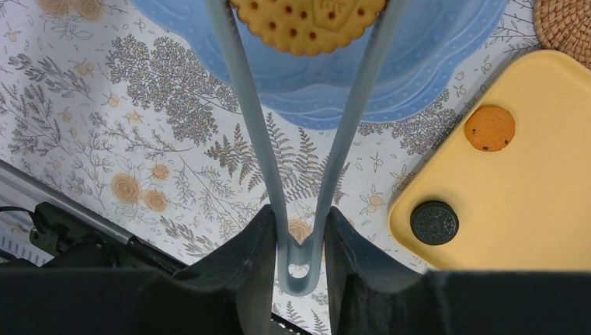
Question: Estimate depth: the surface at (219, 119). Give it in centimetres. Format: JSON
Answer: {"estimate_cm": 36.0}

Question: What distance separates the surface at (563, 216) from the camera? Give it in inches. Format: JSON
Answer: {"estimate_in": 12.4}

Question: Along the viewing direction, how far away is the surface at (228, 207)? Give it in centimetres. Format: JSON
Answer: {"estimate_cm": 39.0}

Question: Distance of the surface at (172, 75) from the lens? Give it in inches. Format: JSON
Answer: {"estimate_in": 14.0}

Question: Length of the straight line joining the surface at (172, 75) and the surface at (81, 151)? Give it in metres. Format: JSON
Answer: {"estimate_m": 0.158}

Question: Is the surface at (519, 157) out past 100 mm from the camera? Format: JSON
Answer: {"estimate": true}

